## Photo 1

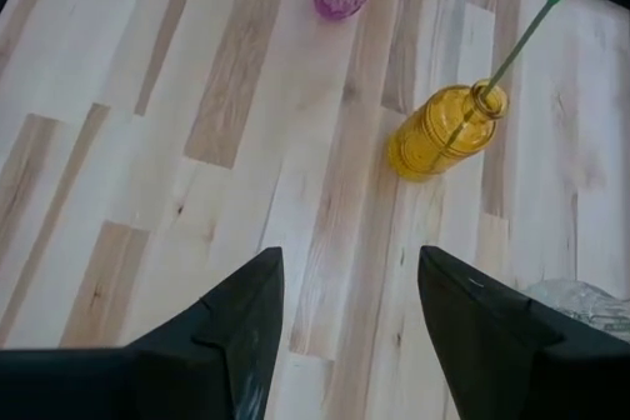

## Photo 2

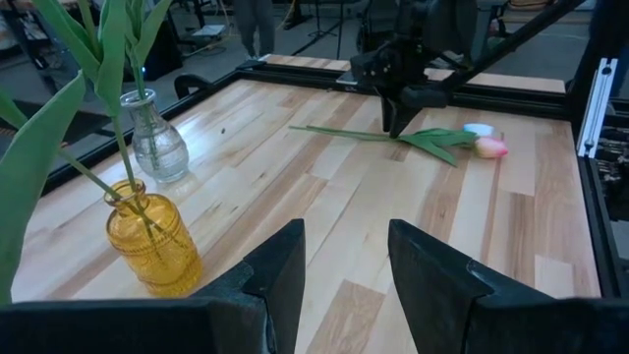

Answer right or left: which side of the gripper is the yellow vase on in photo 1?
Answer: Right.
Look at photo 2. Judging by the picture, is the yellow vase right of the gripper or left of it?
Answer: Left.
